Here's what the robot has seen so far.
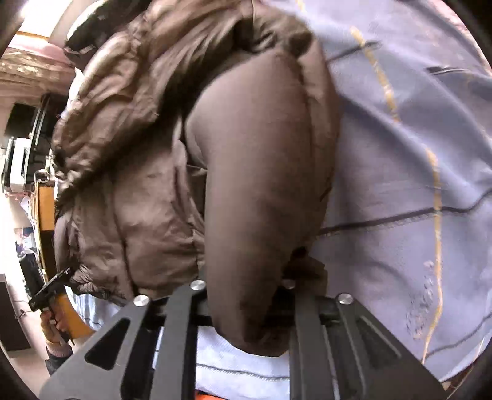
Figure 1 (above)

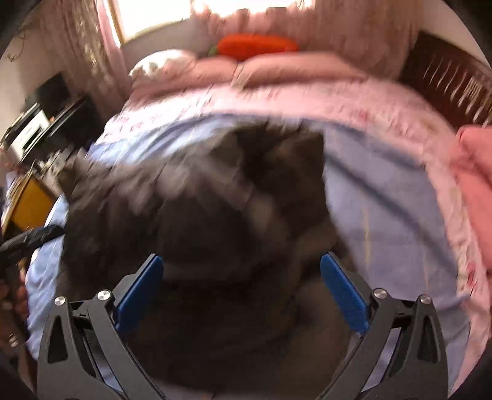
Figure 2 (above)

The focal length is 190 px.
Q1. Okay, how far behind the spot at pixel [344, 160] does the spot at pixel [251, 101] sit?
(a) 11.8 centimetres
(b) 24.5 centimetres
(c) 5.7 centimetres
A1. b

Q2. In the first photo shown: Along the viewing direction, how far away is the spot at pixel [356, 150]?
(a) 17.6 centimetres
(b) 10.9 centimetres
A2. b

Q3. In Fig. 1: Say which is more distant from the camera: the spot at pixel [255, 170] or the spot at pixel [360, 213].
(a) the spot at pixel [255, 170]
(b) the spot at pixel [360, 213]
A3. b

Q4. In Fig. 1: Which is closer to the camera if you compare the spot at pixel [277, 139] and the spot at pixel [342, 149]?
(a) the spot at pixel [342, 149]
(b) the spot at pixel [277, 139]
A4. b

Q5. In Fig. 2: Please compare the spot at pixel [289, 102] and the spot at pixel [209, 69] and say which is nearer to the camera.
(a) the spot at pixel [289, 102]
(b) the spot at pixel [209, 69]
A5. a

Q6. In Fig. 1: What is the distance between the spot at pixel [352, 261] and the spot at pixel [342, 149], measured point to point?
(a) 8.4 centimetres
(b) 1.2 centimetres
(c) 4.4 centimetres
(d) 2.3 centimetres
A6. a

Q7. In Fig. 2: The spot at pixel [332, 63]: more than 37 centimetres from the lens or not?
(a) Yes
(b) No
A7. a

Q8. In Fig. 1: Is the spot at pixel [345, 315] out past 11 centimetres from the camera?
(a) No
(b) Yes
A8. a

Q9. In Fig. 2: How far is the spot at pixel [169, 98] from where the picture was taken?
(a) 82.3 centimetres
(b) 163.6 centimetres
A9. a

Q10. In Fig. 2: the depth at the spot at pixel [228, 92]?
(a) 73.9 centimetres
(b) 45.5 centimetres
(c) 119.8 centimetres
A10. a

